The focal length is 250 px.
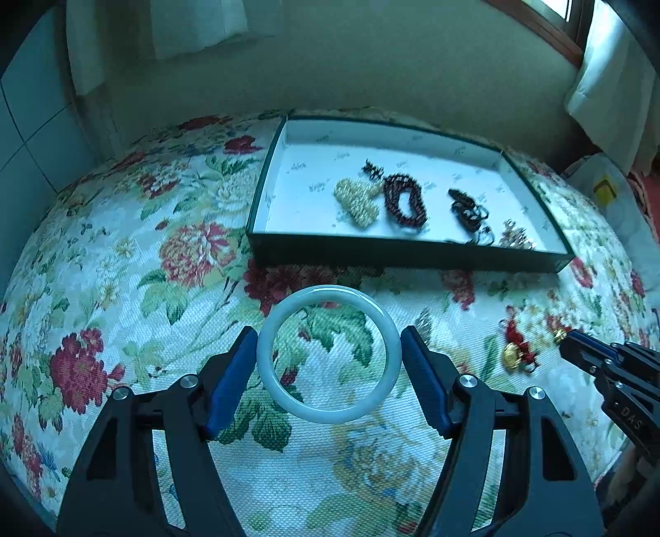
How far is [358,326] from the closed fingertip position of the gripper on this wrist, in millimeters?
41

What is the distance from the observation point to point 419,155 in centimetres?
30.9

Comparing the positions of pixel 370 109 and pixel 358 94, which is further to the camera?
pixel 358 94

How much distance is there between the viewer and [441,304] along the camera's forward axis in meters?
0.181

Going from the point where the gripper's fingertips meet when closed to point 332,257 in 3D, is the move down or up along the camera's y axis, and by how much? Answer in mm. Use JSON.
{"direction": "up", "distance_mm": 41}

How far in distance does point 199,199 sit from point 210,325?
141 mm

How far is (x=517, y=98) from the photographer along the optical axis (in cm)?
41.6

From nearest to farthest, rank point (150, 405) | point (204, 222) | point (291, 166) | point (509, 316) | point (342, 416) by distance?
point (150, 405) < point (342, 416) < point (509, 316) < point (204, 222) < point (291, 166)

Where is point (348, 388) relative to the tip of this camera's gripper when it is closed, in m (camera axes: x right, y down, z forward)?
(0.011, 0.039, 0.012)

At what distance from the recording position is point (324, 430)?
0.126 meters

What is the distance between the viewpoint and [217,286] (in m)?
0.176

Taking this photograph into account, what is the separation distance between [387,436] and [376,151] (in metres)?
0.308

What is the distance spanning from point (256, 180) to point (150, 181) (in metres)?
0.151

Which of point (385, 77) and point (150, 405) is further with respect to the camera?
point (385, 77)

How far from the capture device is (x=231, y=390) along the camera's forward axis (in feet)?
0.261

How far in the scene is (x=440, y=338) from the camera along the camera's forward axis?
0.538 feet

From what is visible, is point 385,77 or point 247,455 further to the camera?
point 385,77

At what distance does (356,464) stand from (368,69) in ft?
1.979

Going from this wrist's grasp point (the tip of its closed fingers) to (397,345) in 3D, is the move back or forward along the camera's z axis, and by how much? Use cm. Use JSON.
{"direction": "back", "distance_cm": 1.9}

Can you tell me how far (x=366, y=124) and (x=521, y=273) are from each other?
258mm

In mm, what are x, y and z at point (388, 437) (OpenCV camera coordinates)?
(35, 102, 124)

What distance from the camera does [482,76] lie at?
391 millimetres

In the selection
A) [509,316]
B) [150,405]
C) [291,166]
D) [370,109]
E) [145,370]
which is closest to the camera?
[150,405]

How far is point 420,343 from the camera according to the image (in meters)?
0.098

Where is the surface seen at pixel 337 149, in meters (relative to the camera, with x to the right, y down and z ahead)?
(0.009, -0.147, 0.296)

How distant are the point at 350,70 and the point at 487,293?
489 mm

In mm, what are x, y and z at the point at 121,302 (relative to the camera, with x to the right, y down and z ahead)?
(-173, 30, 157)
